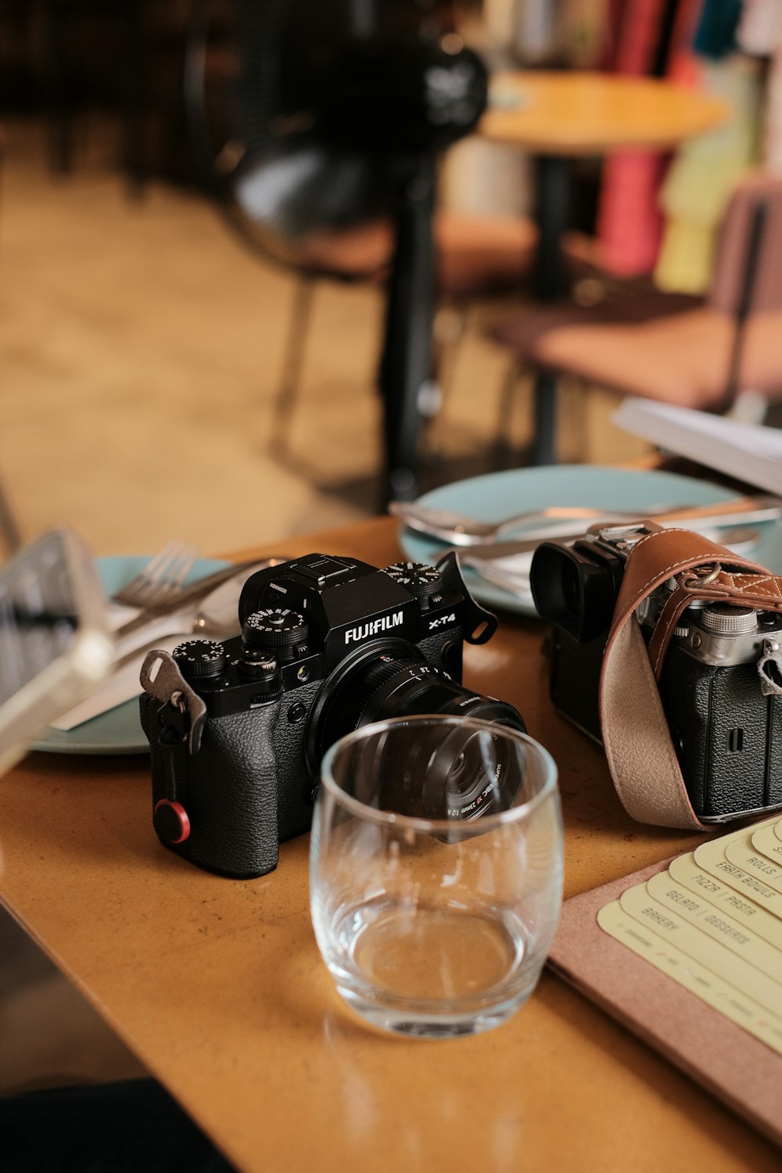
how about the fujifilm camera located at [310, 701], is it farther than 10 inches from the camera Yes
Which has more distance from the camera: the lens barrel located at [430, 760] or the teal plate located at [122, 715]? The teal plate
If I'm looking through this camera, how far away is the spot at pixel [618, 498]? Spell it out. Thirty-seven inches
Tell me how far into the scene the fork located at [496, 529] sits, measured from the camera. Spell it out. Thirty-five inches
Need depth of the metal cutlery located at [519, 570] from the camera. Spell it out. Thirty-three inches
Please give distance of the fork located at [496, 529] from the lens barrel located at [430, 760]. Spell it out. Eleven inches
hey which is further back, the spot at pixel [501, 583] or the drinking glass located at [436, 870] The spot at pixel [501, 583]
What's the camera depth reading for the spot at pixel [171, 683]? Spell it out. Twenty-six inches
